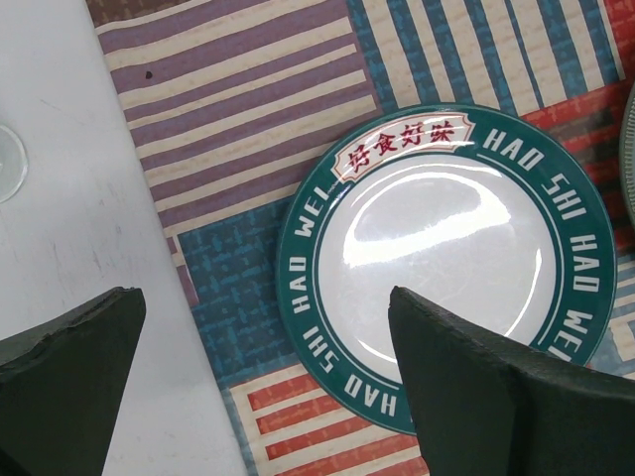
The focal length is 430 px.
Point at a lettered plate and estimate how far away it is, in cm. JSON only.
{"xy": [448, 208], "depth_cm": 26.9}
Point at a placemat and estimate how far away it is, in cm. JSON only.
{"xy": [250, 76], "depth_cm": 27.8}
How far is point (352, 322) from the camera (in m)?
0.27
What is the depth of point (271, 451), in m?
0.28
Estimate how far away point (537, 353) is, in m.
0.09
